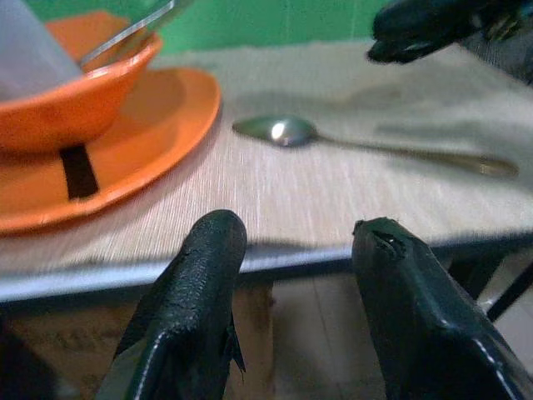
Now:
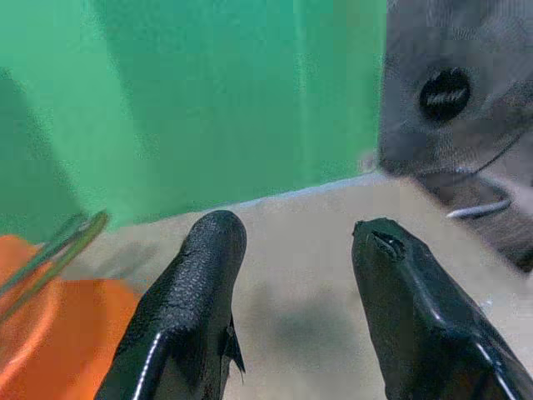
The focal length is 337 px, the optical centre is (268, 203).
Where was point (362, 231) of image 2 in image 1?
on the gripper
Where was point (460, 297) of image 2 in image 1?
on the gripper
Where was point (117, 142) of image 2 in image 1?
out of view
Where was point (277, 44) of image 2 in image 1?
out of view
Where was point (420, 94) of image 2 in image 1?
out of view
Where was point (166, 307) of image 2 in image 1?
on the gripper
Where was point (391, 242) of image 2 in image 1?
on the gripper
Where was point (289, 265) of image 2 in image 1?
[339, 70]
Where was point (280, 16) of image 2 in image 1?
out of view
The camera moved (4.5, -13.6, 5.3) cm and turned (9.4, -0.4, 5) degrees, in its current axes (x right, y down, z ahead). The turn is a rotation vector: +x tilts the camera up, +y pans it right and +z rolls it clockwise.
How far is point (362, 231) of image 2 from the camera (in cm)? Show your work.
Same point in image 1: it moves with the camera, so can't triangulate
Depth ≈ 9.2 cm
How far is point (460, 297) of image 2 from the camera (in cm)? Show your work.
Same point in image 1: it moves with the camera, so can't triangulate
Depth ≈ 6.2 cm
